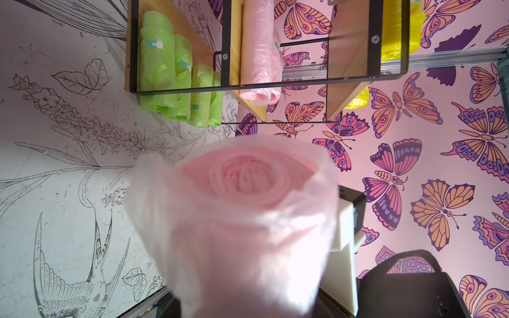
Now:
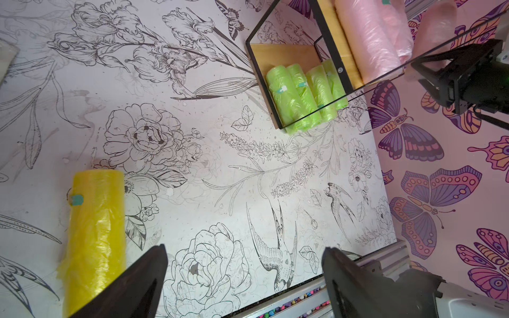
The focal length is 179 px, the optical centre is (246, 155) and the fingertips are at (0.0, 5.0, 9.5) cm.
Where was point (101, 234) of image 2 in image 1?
out of view
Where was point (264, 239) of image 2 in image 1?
[62, 272]
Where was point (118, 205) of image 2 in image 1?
out of view
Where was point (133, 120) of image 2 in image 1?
out of view
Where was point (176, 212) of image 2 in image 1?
out of view
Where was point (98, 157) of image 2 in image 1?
out of view
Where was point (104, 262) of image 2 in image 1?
out of view
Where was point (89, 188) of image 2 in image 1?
out of view
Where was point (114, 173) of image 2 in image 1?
out of view
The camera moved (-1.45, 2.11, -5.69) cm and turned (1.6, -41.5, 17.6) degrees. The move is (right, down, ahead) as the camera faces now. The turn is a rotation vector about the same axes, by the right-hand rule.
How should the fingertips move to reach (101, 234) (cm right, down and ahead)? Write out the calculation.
Same point in image 1: out of view, so can't triangulate
Estimated depth ≈ 18.7 cm
Right of the camera ≈ -15.2 cm
Down from the camera ≈ 7.7 cm
From the fingertips = (right, down, depth) - fingertips = (-15.2, 7.7, 18.7) - (0.0, 5.0, 9.5) = (-15.2, 2.7, 9.2) cm
Between the fingers? no
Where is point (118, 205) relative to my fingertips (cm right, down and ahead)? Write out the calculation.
Same point in image 1: out of view, so can't triangulate
Estimated depth ≈ 20.6 cm
Right of the camera ≈ -14.8 cm
Down from the camera ≈ 5.3 cm
From the fingertips = (right, down, depth) - fingertips = (-14.8, 5.3, 20.6) - (0.0, 5.0, 9.5) = (-14.8, 0.3, 11.1) cm
Between the fingers? no
